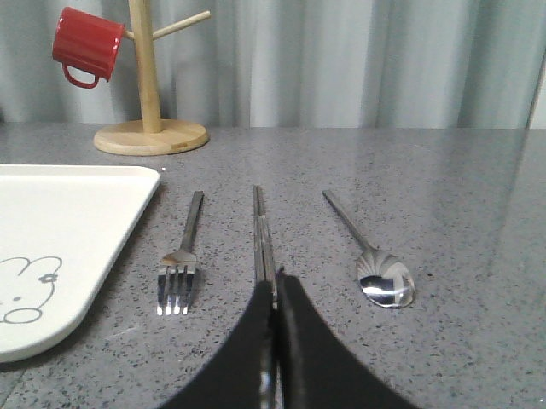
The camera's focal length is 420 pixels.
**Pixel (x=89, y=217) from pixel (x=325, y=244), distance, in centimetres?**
20.2 centimetres.

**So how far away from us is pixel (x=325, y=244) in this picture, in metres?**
0.332 metres.

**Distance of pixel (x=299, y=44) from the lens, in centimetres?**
62.1 centimetres.

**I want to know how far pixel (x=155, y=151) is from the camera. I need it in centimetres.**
52.1 centimetres.

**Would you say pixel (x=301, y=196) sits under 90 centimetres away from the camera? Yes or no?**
Yes.

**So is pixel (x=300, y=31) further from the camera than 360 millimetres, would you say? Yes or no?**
Yes.

